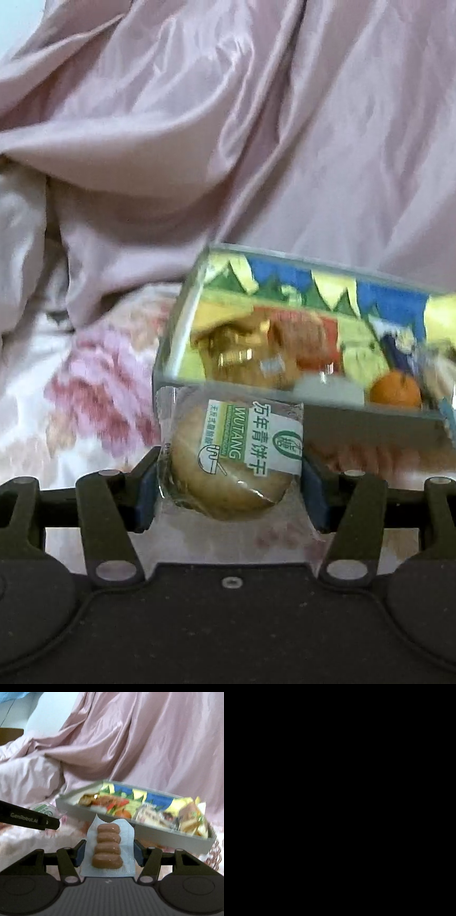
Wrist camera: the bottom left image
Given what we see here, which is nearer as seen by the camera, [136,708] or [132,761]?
[136,708]

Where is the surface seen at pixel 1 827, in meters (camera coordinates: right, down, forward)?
(-0.307, 0.059, 0.252)

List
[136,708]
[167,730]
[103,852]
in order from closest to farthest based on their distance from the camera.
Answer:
[103,852] < [136,708] < [167,730]

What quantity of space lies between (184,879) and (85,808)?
0.215 metres

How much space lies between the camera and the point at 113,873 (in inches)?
4.13

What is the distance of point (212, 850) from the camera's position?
19.1cm

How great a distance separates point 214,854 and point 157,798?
10.44 inches

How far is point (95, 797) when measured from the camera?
309 mm

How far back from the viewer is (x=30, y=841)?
23.6 cm

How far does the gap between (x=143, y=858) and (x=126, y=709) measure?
60.4 cm

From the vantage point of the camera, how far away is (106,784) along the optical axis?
479 mm

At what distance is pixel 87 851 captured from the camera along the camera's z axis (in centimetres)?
12.5

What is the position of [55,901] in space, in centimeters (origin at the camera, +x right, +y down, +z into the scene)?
(-2.2, 3.8, 3.6)

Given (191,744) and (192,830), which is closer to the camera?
(192,830)

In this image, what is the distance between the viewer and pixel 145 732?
1.594 feet

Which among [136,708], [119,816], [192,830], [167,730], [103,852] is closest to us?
[103,852]

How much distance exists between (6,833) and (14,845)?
6.3 cm

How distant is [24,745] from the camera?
40.5cm

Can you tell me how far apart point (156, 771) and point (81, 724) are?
39.7 cm

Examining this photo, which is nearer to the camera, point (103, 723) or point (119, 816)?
point (119, 816)

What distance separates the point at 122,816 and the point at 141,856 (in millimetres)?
147

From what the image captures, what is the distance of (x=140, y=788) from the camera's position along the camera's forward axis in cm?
44.1

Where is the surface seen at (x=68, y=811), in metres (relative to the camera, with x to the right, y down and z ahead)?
(-0.095, 0.017, 0.268)
